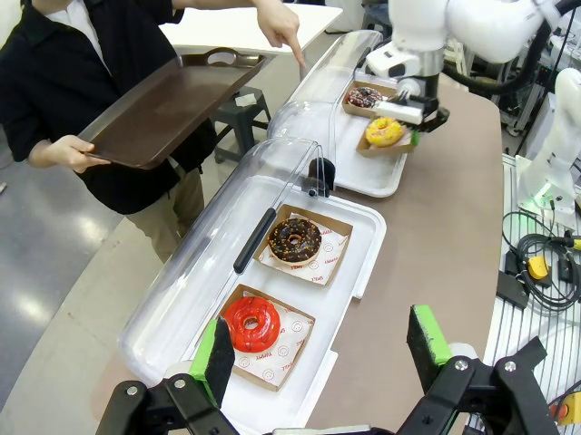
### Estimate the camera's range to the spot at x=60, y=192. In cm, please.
196.9 centimetres.

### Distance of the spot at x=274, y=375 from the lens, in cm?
46.4 centimetres.

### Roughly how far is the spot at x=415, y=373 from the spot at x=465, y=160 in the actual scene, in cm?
58.2 centimetres.

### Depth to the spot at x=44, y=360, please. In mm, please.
1286 millimetres.

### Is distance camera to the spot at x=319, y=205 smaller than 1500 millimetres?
Yes.

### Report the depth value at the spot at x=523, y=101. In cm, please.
225.9 centimetres.

